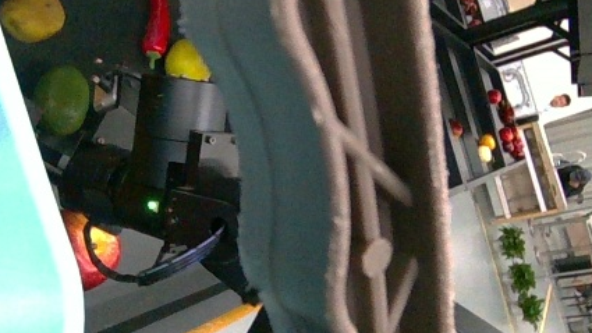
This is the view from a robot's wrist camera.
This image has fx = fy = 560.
**Going by the photo, to move the lemon @ <184, 63> to where the green fruit @ <64, 89> is, would you go right or left? Answer in JSON.**
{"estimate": "left"}

**With fingers that open to 70 mm, is the green fruit @ <64, 89> too wide for the gripper to close around it? Answer in JSON.**
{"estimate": false}

